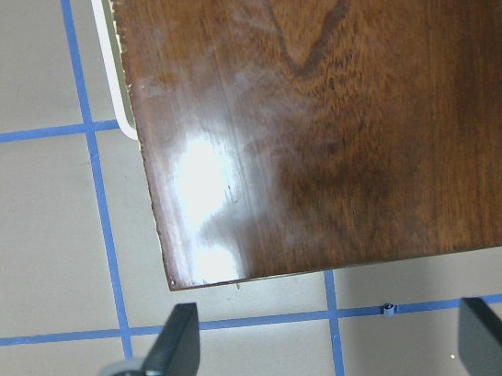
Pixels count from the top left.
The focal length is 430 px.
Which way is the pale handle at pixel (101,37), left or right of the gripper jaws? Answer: left
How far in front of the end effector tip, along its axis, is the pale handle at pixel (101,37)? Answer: 148 millimetres
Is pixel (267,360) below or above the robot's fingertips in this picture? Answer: below
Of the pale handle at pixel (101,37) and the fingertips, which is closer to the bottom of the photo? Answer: the fingertips
